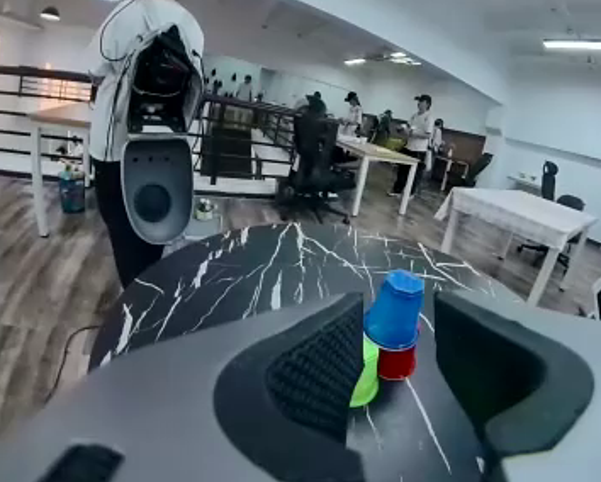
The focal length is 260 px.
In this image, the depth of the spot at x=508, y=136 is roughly 3.340m.
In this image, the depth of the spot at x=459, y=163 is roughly 4.156m.
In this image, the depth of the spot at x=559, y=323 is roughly 0.049m.
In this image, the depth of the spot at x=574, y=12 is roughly 1.098m.
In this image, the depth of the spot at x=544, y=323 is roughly 0.052m.
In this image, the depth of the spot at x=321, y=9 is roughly 1.967m.
